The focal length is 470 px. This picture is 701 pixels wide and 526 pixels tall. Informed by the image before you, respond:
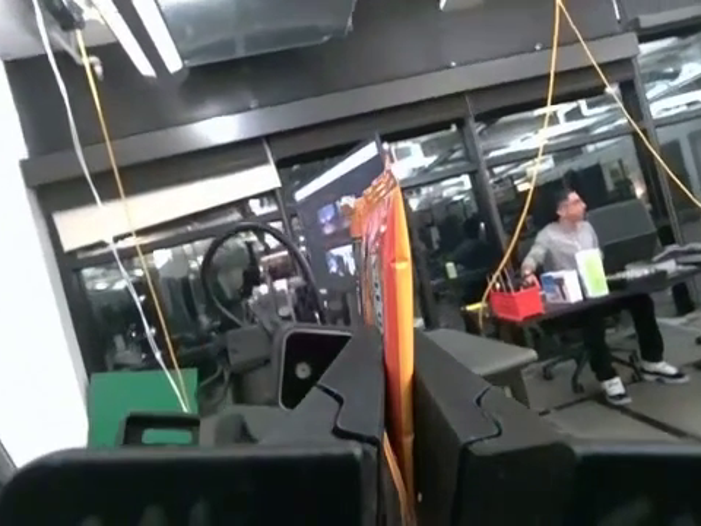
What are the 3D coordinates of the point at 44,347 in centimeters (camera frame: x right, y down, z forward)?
(-178.8, 49.1, 273.5)

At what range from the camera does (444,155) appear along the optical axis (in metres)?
3.55

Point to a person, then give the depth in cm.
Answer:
[568, 241], 248.1 cm

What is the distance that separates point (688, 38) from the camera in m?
3.82

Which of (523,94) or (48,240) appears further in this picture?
(523,94)

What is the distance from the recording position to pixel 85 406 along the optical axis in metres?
2.83

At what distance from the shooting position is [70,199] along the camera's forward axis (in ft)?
9.77

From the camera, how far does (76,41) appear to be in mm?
2904

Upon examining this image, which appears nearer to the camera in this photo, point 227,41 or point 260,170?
point 227,41

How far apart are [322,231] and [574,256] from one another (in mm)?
1622

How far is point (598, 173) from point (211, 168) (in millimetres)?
2909

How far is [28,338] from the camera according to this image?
2.68m

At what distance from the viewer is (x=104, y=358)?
9.801ft

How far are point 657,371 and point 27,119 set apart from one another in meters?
4.12

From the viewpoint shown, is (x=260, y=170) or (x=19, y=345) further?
(x=260, y=170)

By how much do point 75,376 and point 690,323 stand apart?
13.684 ft

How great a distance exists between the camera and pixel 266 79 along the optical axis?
314.7cm

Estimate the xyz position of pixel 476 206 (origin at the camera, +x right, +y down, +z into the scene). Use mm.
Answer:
(948, -422, 3540)
